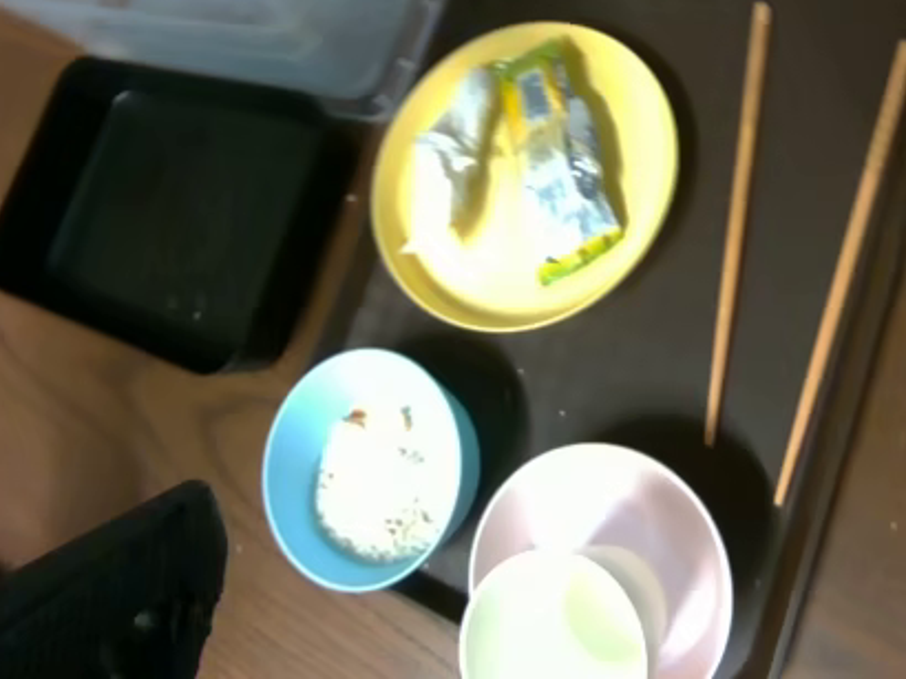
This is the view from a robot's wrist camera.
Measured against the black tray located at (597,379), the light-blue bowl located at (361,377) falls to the left in the image.
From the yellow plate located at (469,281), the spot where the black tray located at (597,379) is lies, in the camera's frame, 2.9 inches to the right, 2.0 inches down and 1.5 inches back.
